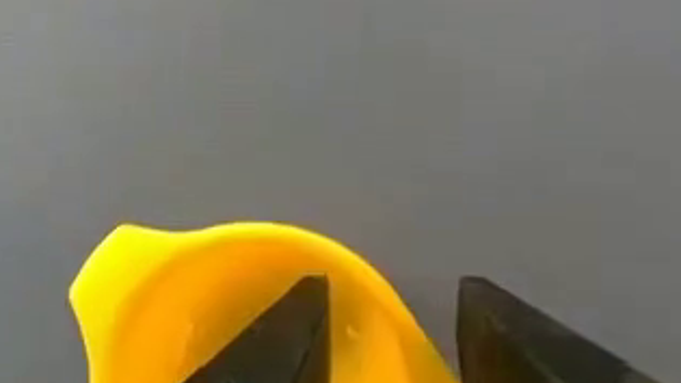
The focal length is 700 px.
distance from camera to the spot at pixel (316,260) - 0.13 metres
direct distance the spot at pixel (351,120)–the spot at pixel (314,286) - 0.05 metres
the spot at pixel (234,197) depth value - 0.15 metres
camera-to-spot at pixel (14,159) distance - 0.15 metres
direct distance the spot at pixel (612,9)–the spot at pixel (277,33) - 0.07 metres
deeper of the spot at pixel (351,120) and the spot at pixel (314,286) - the spot at pixel (351,120)
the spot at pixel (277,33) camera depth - 0.14 metres
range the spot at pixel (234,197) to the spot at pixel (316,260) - 0.03 metres
